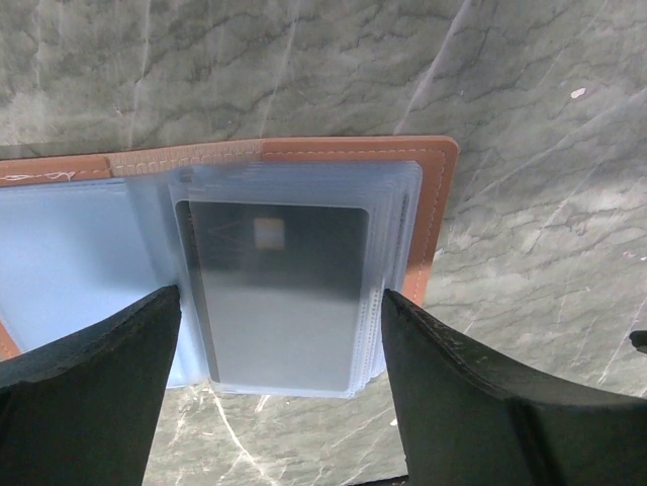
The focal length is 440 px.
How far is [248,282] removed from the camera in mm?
135

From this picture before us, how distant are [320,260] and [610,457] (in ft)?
0.299

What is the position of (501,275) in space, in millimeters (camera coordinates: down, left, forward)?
(14, -73, 183)

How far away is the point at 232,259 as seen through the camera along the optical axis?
0.129 meters

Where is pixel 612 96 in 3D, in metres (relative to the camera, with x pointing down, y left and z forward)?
(-0.045, -0.089, 0.140)

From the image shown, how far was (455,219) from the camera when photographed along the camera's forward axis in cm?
15.9

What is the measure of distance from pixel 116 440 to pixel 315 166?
8.6cm

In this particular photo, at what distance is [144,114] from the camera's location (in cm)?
11.6

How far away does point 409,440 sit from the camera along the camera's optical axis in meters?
0.110

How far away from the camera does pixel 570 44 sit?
12.7 centimetres

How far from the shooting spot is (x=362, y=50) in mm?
117

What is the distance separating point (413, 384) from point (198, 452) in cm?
17.0

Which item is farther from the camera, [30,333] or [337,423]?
[337,423]

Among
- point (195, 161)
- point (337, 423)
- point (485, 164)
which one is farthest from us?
point (337, 423)

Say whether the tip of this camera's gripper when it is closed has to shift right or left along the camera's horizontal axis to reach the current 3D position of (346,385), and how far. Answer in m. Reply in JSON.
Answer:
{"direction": "right", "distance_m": 0.024}

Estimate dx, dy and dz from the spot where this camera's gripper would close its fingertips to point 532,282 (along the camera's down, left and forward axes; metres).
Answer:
(-0.001, -0.103, 0.041)

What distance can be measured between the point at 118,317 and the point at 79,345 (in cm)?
1.9

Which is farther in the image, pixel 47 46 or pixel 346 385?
pixel 346 385

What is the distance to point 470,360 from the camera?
8.7cm

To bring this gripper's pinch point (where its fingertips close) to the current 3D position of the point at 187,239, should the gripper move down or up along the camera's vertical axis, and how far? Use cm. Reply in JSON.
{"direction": "up", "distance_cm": 1.9}

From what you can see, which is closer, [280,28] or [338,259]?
[280,28]

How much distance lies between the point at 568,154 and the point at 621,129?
18 millimetres

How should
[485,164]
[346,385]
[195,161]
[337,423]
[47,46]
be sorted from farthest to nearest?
[337,423] → [346,385] → [485,164] → [195,161] → [47,46]

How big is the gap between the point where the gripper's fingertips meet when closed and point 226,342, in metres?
0.026

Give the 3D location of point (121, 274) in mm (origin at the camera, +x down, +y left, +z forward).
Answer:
(10, 64, 134)

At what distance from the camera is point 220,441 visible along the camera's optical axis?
0.740 ft

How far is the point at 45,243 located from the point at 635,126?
190 mm
